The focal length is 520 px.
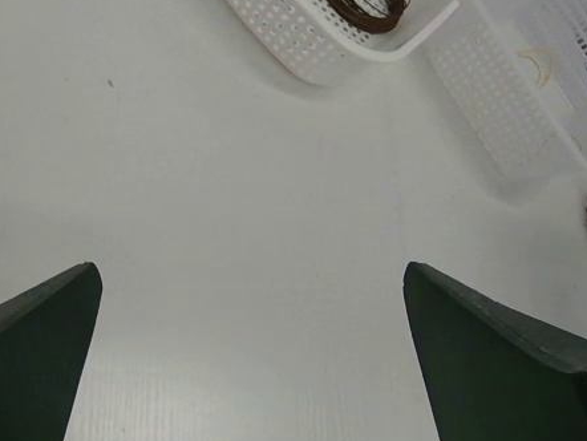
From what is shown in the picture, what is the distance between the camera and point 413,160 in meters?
0.58

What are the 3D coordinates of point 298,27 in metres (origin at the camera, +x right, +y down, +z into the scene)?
(0.002, -0.168, 0.450)

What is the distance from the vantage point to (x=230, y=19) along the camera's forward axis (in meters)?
0.50

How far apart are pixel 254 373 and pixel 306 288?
8.7 cm

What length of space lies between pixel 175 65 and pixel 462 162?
364 mm

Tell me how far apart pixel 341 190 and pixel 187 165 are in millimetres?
159

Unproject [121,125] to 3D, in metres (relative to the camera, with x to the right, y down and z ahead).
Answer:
(-0.136, -0.073, 0.389)

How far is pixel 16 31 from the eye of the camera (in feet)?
1.20

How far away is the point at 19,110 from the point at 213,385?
23.9cm

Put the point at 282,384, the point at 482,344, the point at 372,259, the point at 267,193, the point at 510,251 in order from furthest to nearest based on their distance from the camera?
the point at 510,251
the point at 372,259
the point at 267,193
the point at 282,384
the point at 482,344

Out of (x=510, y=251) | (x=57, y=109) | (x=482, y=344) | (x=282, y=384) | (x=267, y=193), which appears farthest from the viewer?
(x=510, y=251)

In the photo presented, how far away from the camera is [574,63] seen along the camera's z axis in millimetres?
815

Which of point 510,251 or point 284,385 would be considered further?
point 510,251

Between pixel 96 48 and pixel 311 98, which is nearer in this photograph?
pixel 96 48

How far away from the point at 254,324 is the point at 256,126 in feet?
0.59

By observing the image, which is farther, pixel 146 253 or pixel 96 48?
pixel 96 48

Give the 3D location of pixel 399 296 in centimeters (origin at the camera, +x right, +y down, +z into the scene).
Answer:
(9.5, 7.3, 49.4)

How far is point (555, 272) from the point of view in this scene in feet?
2.17

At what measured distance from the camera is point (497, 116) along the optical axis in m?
0.62

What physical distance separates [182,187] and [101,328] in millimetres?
126

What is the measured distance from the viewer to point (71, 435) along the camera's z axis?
0.30 meters

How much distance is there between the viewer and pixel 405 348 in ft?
1.57

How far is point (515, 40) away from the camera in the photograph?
2.631 ft
